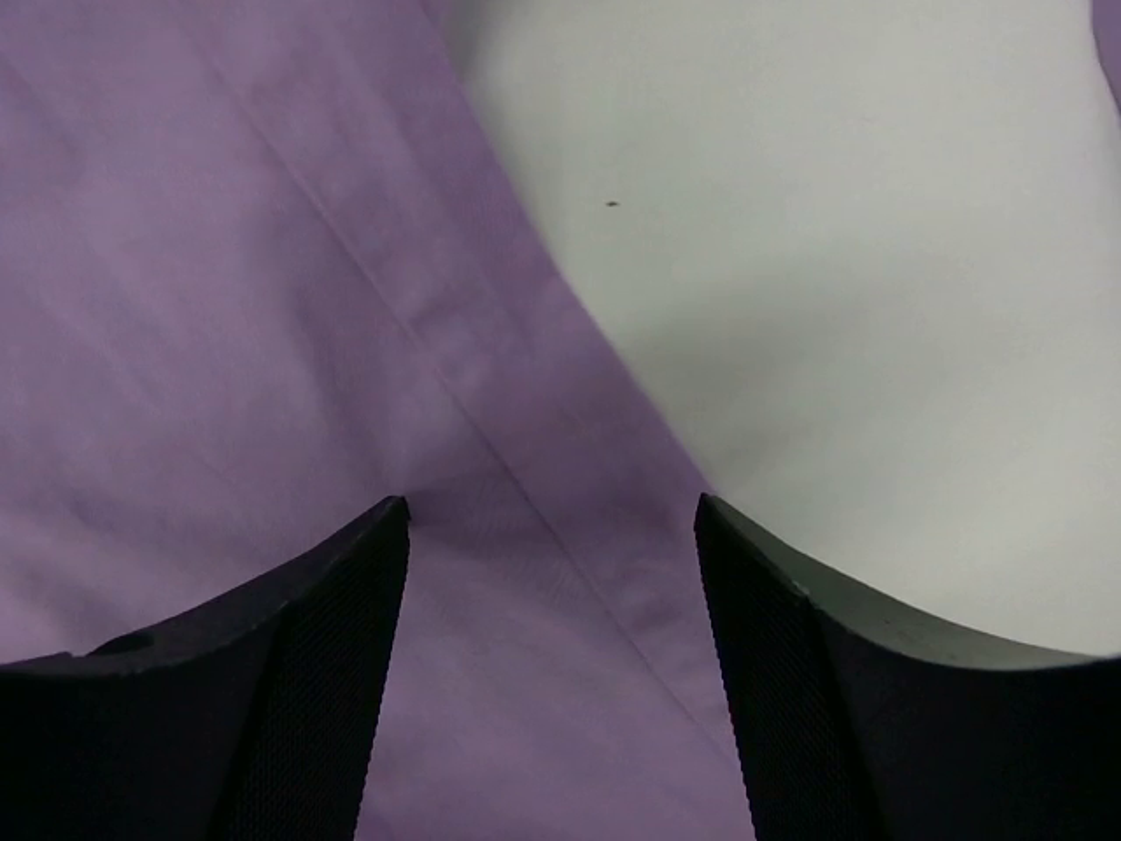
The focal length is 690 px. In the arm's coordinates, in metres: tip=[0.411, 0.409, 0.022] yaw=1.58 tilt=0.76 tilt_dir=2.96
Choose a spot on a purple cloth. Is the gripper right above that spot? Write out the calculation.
Purple cloth: at (263, 316)
Spot straight below the gripper: (543, 510)
Gap right in the picture: about -0.059 m
Gap up in the picture: about 0.045 m
Picture right, in the arm's axes = (cos(yaw), sin(yaw)) = (cos(1.58), sin(1.58)) = (-0.009, 1.000)
Picture up, in the arm's axes = (-sin(yaw), cos(yaw)) = (-1.000, -0.009)
Move = gap right * picture right + gap up * picture up = -0.059 * (-0.009, 1.000) + 0.045 * (-1.000, -0.009) = (-0.044, -0.059) m
Goal = tip + move = (0.411, 0.409) + (-0.044, -0.059) = (0.367, 0.350) m
Length of the move = sqrt((-0.044)^2 + (-0.059)^2) = 0.074 m
Lined up (within 0.02 m)? 0.074 >= 0.02, so no
